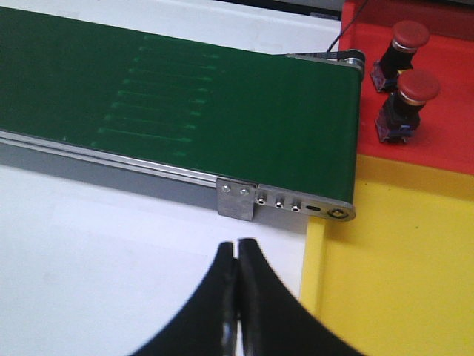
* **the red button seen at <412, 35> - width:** 3.5 centimeters
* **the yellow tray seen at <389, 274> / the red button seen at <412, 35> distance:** 24.1 centimeters
